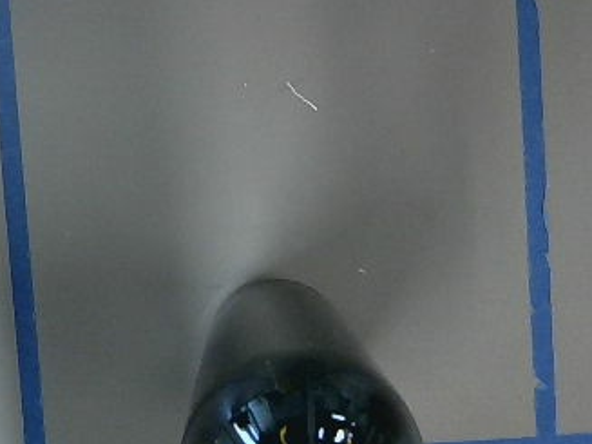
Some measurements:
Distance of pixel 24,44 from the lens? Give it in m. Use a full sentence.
Pixel 24,44 has a depth from the camera of 0.375 m.

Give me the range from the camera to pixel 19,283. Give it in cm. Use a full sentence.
From where the picture was taken, pixel 19,283 is about 38.7 cm away.

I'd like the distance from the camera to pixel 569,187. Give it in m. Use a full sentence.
From the lens, pixel 569,187 is about 0.396 m away.

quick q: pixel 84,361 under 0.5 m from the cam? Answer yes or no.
Yes

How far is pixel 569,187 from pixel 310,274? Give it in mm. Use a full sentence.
Going straight from pixel 569,187 to pixel 310,274 covers 126 mm.

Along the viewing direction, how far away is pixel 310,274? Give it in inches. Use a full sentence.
In camera coordinates, pixel 310,274 has a depth of 15.5 in.

